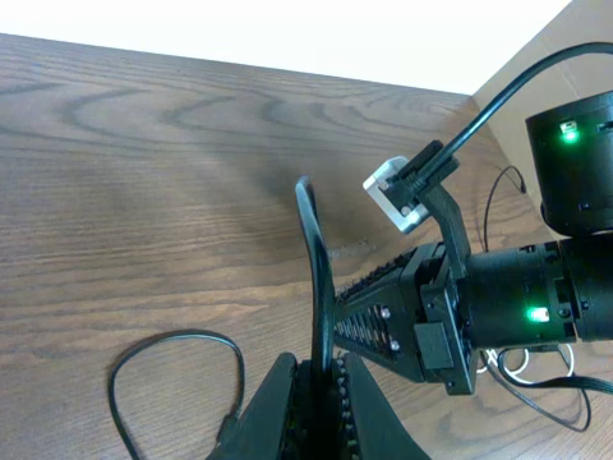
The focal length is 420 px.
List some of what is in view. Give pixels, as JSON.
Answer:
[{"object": "black cable", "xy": [316, 243]}]

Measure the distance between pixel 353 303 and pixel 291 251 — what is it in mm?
243

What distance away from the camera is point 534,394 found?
0.579 meters

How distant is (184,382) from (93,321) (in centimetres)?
9.4

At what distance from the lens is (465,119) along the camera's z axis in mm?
856

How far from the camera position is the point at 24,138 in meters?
0.402

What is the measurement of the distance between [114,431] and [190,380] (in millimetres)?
70

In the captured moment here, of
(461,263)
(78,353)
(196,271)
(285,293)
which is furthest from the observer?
(285,293)

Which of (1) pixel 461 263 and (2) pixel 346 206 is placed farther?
(2) pixel 346 206

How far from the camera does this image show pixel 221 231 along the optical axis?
0.459 meters

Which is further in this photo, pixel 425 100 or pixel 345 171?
pixel 425 100

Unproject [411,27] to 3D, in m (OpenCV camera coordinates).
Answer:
(0.168, -0.321, 0.651)

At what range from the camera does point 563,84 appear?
76.9cm

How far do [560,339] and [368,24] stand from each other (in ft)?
1.788

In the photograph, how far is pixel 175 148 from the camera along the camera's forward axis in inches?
18.86

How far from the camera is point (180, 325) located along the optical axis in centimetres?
39.3

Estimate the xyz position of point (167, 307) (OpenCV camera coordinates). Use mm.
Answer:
(-130, 73, 395)

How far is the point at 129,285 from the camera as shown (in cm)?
38.7
